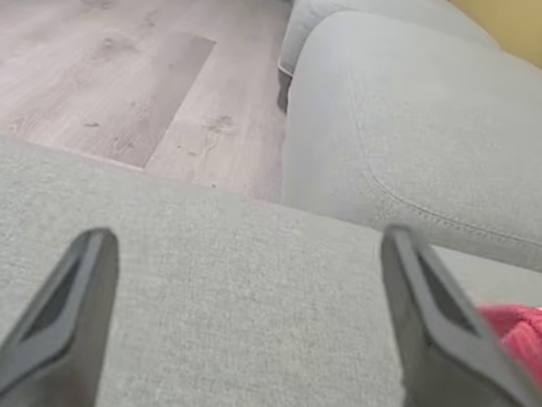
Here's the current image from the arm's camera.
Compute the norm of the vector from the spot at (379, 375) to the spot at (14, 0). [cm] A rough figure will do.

213 cm

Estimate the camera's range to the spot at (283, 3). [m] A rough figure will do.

3.45 m

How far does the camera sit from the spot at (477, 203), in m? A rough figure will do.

0.65 m

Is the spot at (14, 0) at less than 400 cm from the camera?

yep

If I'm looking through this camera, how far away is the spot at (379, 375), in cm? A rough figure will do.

29 cm

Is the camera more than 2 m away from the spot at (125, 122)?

nope

